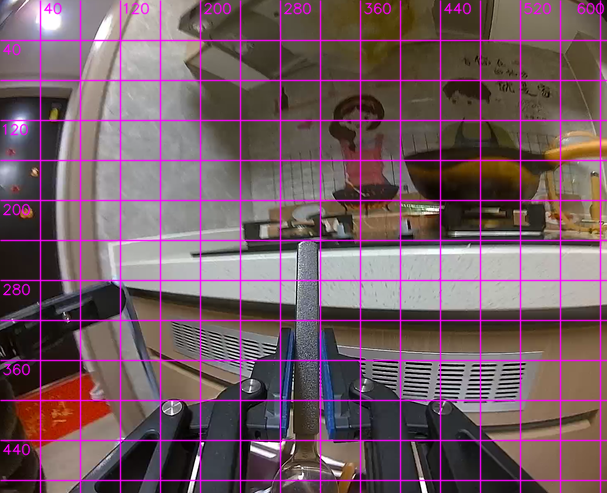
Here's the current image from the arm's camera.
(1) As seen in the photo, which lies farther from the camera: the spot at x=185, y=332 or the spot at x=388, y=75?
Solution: spot at x=388, y=75
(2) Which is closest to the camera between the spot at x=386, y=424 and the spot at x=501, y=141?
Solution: spot at x=386, y=424
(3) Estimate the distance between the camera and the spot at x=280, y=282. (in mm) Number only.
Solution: 276
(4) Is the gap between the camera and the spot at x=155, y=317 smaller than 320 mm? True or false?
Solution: false
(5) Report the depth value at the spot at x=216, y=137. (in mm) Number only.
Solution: 845
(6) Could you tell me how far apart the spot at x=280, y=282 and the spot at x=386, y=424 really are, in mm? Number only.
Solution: 223
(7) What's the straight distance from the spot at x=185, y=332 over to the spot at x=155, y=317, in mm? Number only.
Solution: 113
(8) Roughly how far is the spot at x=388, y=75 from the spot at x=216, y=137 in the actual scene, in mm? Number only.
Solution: 647
